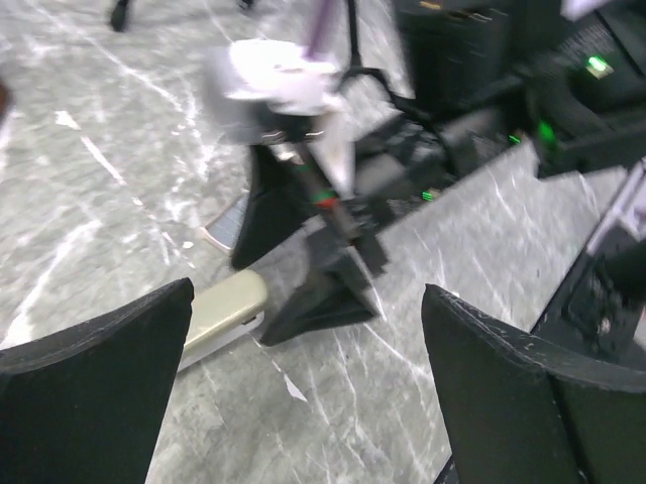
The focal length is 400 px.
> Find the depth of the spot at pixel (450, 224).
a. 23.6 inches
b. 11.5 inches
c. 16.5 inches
c.
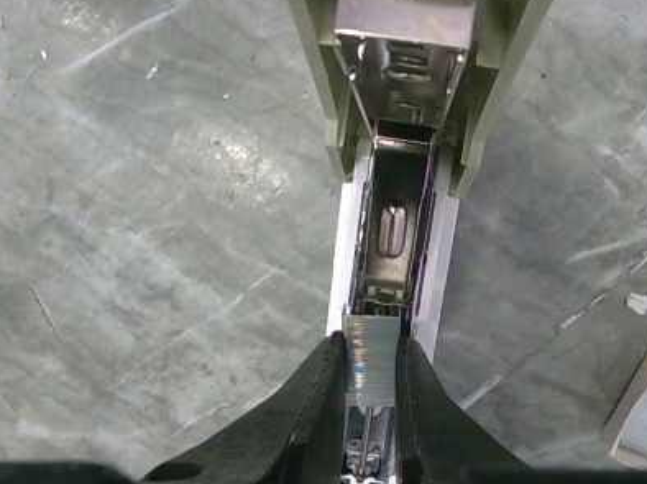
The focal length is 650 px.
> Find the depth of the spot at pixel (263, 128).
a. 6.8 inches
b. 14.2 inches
a.
